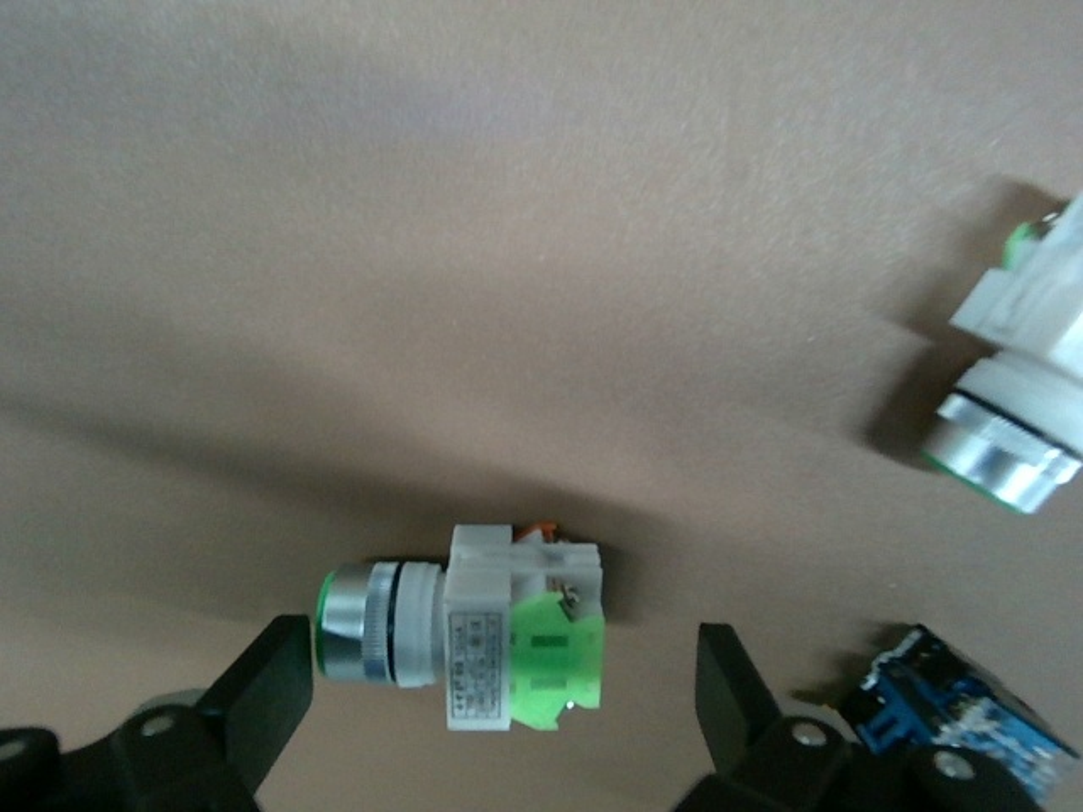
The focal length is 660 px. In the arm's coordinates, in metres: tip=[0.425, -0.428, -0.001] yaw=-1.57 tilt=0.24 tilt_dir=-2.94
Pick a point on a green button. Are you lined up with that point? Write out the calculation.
Green button: pixel (474, 628)
Going straight down, the gripper lands at: (505, 661)
Offset right in the picture ≈ -0.006 m
Offset up in the picture ≈ 0.025 m
Picture right, in the arm's axes = (cos(yaw), sin(yaw)) = (cos(-1.57), sin(-1.57)) = (0.001, -1.000)
Picture up, in the arm's axes = (-sin(yaw), cos(yaw)) = (1.000, 0.001)
Move = offset right · picture right + offset up · picture up = -0.006 · (0.001, -1.000) + 0.025 · (1.000, 0.001) = (0.025, 0.006) m
Goal = tip + move = (0.425, -0.428) + (0.025, 0.006) = (0.450, -0.422) m
Distance to move = √(0.025² + 0.006²) = 0.026 m
Lined up (within 0.02 m)? 0.026 ≥ 0.02, so no
